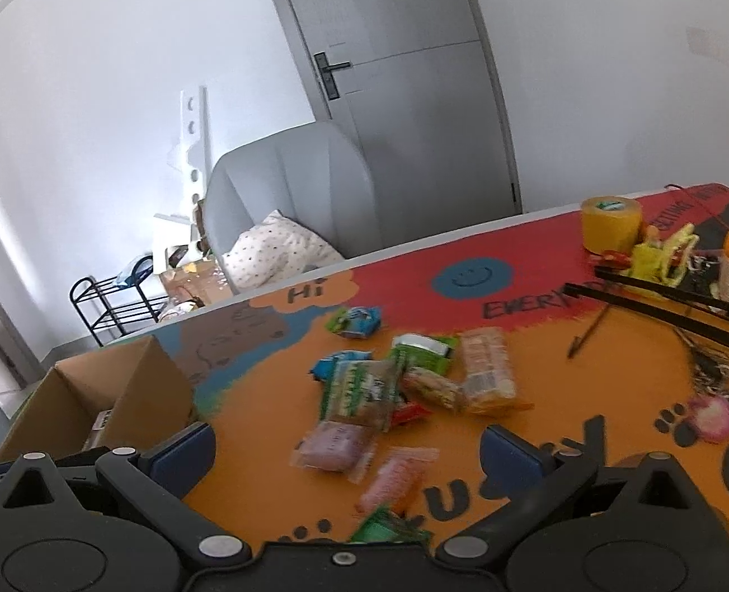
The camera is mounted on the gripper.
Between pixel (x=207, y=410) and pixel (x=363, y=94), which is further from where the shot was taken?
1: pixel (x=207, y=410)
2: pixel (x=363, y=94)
2: pixel (x=363, y=94)
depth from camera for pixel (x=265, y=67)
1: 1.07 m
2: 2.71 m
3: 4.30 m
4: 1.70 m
4: 1.70 m
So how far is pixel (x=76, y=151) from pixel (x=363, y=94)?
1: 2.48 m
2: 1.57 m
2: 1.57 m
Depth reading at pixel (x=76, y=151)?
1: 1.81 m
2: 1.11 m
1: 1.81 m
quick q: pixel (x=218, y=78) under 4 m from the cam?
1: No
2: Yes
2: Yes
